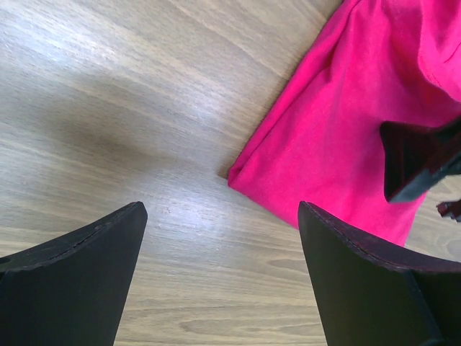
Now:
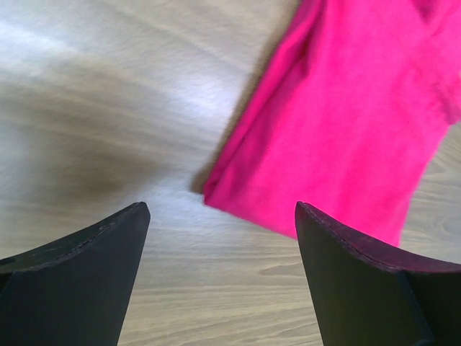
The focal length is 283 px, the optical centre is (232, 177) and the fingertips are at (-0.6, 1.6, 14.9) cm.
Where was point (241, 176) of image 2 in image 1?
[264, 165]
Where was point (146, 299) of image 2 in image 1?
[165, 269]
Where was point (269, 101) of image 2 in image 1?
[295, 102]
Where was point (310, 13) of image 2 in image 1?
[336, 30]
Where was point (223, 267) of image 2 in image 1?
[237, 250]
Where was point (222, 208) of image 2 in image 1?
[243, 192]
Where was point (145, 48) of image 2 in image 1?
[195, 44]
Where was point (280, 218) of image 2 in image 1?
[294, 209]
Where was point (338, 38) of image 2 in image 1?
[359, 54]
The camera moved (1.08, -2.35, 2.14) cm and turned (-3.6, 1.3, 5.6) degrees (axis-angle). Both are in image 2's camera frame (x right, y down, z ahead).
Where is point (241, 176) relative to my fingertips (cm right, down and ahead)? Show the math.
In image 1: (264, 165)
Lens distortion: small
Without the rotation = (264, 165) rotated by (3.6, -1.3, -5.6) degrees = (255, 144)
Parallax in y = 144 − 176 = -32 px
Pixels from centre = 144 − 177 = -33 px
Depth = (focal length × move down − pixels from centre × move ahead) ÷ parallax = (283 × (-2.35) − (-33) × 2.14) ÷ (-32) = (-665.05 − (-70.62)) ÷ (-32) = -594.43 ÷ (-32) = 18.6 cm
Right of the camera = (x − centre x) × depth ÷ focal length = (241 − 232) × 18.6 ÷ 283 = 0.6 cm
Down from the camera = (y − centre y) × depth ÷ focal length = (176 − 177) × 18.6 ÷ 283 = -0.1 cm
Offset = (right, down, depth) − fingertips = (0.6, -0.1, 18.6) − (-0.6, 1.6, 14.9) = (1.2, -1.7, 3.7) cm
Between the fingers? no
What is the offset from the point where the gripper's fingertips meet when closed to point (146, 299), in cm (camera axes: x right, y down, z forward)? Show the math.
In image 1: (165, 269)
Lens distortion: small
Without the rotation = (165, 269) rotated by (3.6, -1.3, -5.6) degrees = (168, 256)
Parallax in y = 256 − 299 = -43 px
Pixels from centre = 256 − 177 = 79 px
Depth = (focal length × move down − pixels from centre × move ahead) ÷ parallax = (283 × (-2.35) − 79 × 2.14) ÷ (-43) = (-665.05 − 169.06) ÷ (-43) = -834.11 ÷ (-43) = 19.4 cm
Right of the camera ≈ -6.0 cm
Down from the camera ≈ 8.5 cm
Offset = (right, down, depth) − fingertips = (-6.0, 8.5, 19.4) − (-0.6, 1.6, 14.9) = (-5.4, 6.9, 4.5) cm
Between the fingers? no
